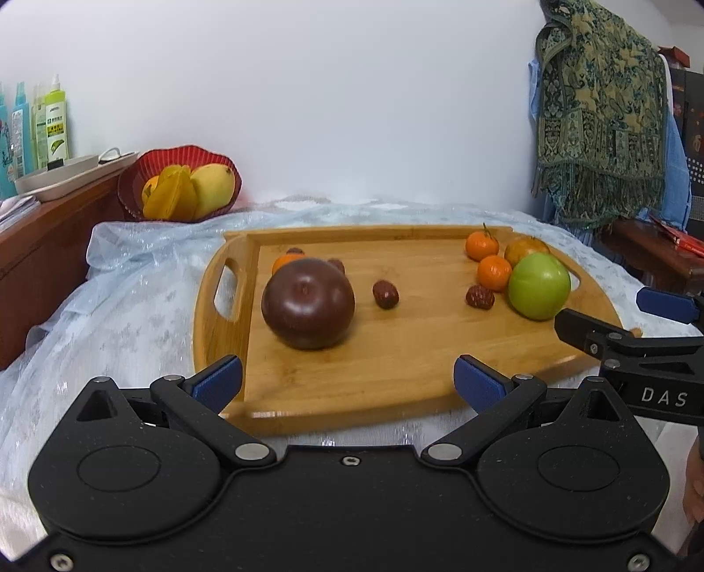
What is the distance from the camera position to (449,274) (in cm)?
33.0

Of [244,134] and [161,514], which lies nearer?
[161,514]

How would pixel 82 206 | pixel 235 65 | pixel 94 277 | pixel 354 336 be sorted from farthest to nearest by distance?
1. pixel 235 65
2. pixel 82 206
3. pixel 94 277
4. pixel 354 336

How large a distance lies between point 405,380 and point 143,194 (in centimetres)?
50.2

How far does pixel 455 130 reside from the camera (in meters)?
0.669

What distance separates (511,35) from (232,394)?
34.87 inches

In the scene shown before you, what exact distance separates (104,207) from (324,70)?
0.485m

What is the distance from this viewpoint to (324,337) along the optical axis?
0.214 m

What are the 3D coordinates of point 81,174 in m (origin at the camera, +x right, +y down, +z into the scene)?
(-0.400, -0.151, 0.346)

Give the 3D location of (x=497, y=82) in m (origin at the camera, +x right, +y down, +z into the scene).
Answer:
(0.348, -0.459, 0.622)

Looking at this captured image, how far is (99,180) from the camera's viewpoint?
40.2 cm

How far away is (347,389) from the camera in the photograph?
7.76 inches

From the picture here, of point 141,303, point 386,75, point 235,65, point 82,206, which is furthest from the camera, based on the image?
point 386,75

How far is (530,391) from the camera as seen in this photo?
81 millimetres

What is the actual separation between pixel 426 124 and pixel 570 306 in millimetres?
528

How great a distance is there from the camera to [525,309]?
257 millimetres

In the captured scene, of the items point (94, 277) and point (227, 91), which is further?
point (227, 91)

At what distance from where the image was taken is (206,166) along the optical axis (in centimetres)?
46.2

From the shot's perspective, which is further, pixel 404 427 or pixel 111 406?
pixel 404 427

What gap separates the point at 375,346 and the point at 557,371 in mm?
137

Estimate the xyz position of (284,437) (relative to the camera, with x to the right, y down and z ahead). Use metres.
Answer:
(-0.038, 0.093, 0.170)

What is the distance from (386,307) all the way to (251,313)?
0.111 metres

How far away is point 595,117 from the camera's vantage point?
0.555 m
